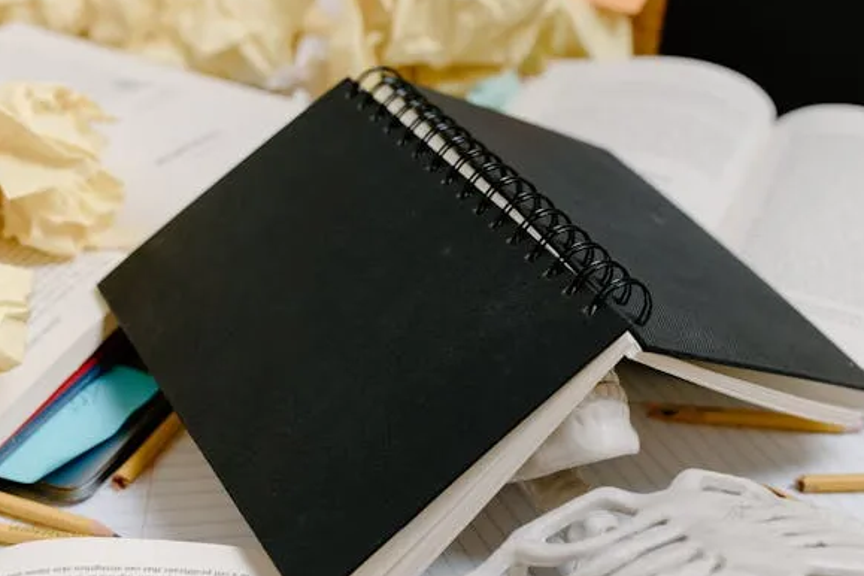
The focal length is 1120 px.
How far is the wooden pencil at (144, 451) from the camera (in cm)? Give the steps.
Opposite edges: (113, 486), (180, 420)
Actual span parallel to the image plane: about 5.3 cm
Apparent span = sqrt((180 - 113)^2 + (486 - 420)^2) = 94 px
Distance = focal length * actual span / apparent span = 1120 * 5.3 / 94 = 63.1 cm
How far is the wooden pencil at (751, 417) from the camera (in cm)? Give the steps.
Opposite edges: (647, 412), (855, 428)
Actual span parallel to the image plane: about 12.8 cm
Apparent span = sqrt((855 - 647)^2 + (428 - 412)^2) = 209 px
Distance = focal length * actual span / apparent span = 1120 * 12.8 / 209 = 68.6 cm
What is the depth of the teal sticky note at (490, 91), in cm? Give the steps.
Opposite edges: (467, 92), (519, 91)
Actual span parallel to the image plane: about 4.5 cm
Apparent span = sqrt((519 - 467)^2 + (92 - 91)^2) = 52 px
Distance = focal length * actual span / apparent span = 1120 * 4.5 / 52 = 96.9 cm
